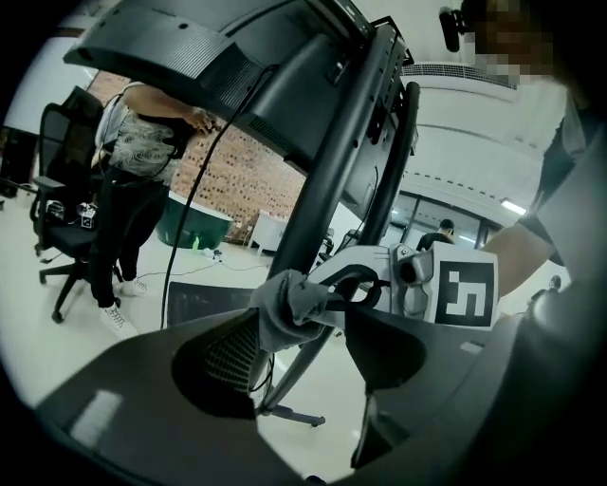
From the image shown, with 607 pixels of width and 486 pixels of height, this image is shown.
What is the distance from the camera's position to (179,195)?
5.814 ft

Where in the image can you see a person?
(143, 151)

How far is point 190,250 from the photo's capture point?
162.3 cm

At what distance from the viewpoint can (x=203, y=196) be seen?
6.694ft

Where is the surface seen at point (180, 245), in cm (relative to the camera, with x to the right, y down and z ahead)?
(-161.1, 7.4, 153.1)

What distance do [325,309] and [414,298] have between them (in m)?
0.09

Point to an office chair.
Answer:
(58, 209)

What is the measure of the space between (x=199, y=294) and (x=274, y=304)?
312 millimetres

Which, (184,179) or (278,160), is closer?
(184,179)

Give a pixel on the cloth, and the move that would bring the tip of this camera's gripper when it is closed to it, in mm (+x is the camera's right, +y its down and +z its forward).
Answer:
(285, 304), offset (-26, 6, 15)

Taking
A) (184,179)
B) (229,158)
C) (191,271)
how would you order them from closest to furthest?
(191,271)
(184,179)
(229,158)

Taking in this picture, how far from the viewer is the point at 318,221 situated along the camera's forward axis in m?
0.17

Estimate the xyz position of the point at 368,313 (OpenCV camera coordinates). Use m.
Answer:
(0.034, 0.039, 0.067)

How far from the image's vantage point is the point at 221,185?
2.18m

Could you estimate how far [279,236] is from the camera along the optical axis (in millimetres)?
2857

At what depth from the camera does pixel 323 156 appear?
0.16 meters

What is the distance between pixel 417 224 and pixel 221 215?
4062 mm

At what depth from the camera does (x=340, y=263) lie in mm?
149

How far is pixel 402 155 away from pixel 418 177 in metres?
3.52

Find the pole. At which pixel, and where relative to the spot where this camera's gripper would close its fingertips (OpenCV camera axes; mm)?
[327, 181], offset (20, -122, 50)

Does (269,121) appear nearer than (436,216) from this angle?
Yes
